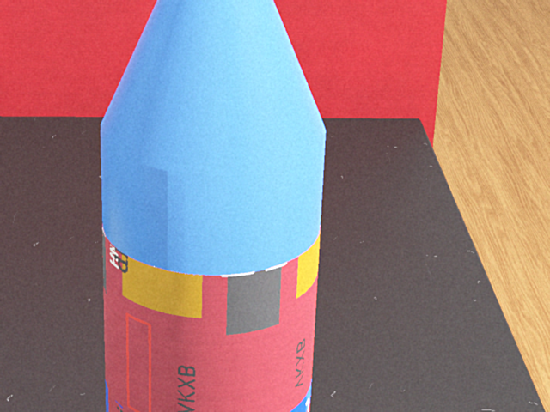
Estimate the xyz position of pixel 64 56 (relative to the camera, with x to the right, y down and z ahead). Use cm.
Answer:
(-14.1, -10.0, 92.9)

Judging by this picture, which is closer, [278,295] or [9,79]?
[278,295]

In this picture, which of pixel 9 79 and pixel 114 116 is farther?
pixel 9 79

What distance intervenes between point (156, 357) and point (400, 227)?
0.37 metres

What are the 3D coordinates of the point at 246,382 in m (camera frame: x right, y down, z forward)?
(-0.010, 0.060, 0.474)

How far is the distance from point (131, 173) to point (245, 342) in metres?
0.07

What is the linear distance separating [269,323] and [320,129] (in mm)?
67

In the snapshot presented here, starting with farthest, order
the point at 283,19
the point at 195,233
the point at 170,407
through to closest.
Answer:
1. the point at 283,19
2. the point at 170,407
3. the point at 195,233

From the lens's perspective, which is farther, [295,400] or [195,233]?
[295,400]

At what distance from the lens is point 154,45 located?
44.2cm

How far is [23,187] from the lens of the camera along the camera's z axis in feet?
2.78

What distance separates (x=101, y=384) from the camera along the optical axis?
659 millimetres

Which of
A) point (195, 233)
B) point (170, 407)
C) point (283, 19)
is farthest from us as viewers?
point (283, 19)

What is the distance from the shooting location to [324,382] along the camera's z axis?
26.29 inches

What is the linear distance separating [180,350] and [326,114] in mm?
513

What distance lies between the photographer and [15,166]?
34.37 inches

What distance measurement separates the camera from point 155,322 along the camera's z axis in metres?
0.47

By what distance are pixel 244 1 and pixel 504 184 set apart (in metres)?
2.03

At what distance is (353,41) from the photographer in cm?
94.0

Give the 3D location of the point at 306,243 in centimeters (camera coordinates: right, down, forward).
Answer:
(1.1, 1.3, 46.8)

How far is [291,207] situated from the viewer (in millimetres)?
454

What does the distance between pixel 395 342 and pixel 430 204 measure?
0.537 ft

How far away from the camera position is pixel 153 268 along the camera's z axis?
0.46 metres
